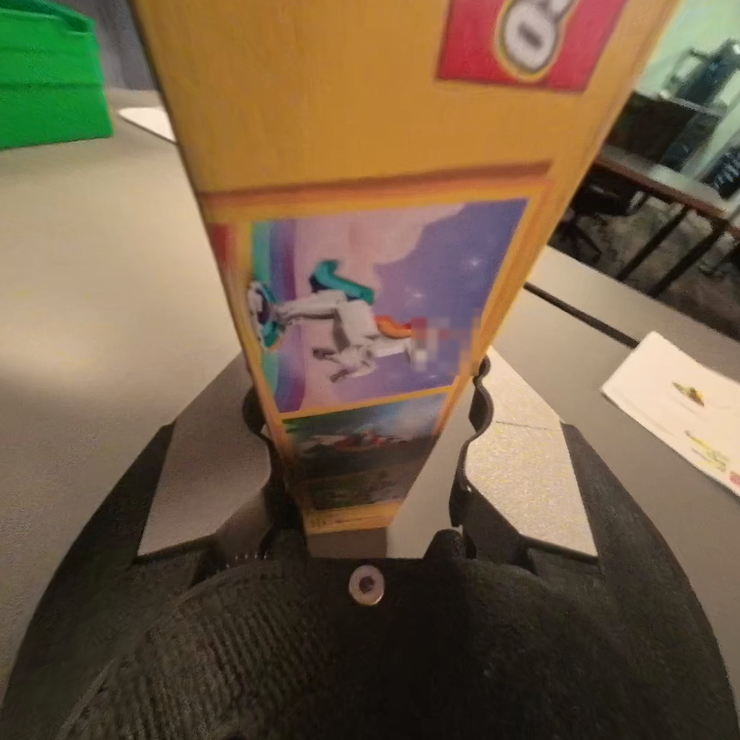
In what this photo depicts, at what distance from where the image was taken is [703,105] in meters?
4.295

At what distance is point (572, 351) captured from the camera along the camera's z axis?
316 millimetres

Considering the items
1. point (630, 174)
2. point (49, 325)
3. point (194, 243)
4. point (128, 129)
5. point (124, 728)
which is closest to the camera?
point (124, 728)

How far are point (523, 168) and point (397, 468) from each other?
0.315ft

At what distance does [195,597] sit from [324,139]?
0.070 meters

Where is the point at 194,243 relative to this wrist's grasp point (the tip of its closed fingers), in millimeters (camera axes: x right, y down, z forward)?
(-163, -104, 134)

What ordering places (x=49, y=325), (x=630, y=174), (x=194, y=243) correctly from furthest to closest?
1. (x=630, y=174)
2. (x=194, y=243)
3. (x=49, y=325)

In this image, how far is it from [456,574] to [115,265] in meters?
0.313

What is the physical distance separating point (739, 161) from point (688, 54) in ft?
5.639

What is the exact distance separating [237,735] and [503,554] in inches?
2.01

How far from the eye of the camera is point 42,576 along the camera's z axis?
123 millimetres

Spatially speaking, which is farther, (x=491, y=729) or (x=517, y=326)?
(x=517, y=326)

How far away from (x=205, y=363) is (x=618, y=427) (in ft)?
1.066

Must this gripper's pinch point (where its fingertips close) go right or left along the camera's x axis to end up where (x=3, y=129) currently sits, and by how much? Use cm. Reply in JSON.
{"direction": "left", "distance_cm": 35.9}

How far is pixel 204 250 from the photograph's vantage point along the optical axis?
11.16 inches

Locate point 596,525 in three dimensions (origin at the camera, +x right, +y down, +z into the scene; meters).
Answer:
(0.045, 0.031, 0.062)

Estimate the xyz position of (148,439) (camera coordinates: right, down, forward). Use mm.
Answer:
(-119, 37, 166)

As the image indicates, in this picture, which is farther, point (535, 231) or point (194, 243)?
point (194, 243)

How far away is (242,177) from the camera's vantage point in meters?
0.043

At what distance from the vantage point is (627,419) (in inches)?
10.52

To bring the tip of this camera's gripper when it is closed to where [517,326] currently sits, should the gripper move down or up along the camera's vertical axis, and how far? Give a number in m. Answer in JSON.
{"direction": "up", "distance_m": 0.031}

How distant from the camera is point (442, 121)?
4.1 centimetres

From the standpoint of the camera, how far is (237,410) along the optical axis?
0.092 meters

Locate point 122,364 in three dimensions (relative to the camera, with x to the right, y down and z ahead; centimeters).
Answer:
(-15.2, -0.3, 19.1)

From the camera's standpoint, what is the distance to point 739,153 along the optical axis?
173.57 inches

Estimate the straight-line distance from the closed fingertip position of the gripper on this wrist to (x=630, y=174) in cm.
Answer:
216.5

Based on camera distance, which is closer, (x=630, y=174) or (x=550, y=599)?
(x=550, y=599)
